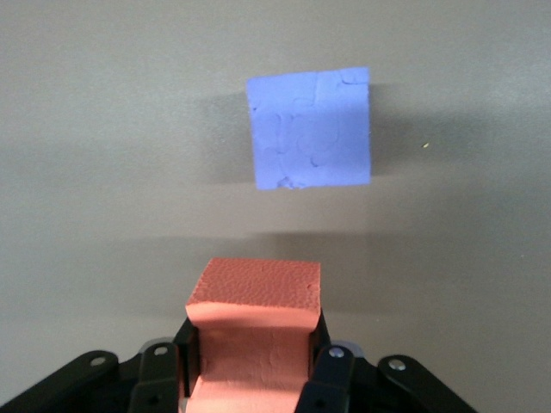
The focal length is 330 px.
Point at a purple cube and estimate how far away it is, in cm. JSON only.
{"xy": [310, 128], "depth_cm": 17.0}
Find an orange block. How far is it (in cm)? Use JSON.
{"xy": [256, 302], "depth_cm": 13.8}
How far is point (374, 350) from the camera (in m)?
0.265
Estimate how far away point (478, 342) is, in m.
0.258
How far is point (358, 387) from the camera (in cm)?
10.5
